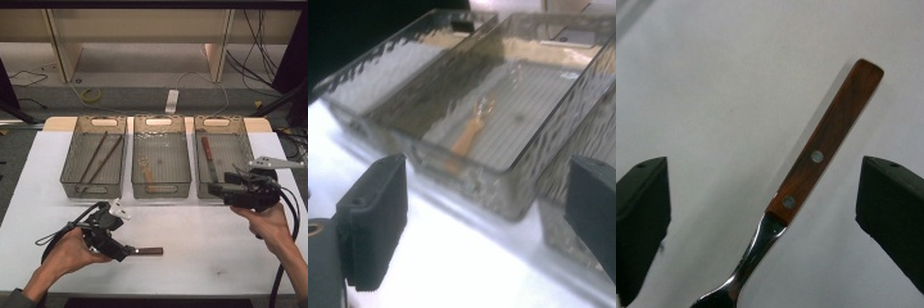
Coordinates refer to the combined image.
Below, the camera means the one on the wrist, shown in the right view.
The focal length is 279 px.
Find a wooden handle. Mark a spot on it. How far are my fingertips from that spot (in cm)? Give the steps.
Where the fingertips would meet: at (766, 170), depth ≈ 11.2 cm
Wooden handle: at (825, 143), depth ≈ 14.1 cm
Ahead = object depth − fingertip depth = 14.1 − 11.2 = 2.9 cm
Right of the fingertips ≈ 3.3 cm
Down from the fingertips ≈ -1.2 cm
Distance = √(ahead² + right² + down²) = √(2.9² + 3.3² + (-1.2)²) = 4.6 cm
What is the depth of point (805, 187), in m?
0.137
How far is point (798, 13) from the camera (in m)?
0.164
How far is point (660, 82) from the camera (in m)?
0.154
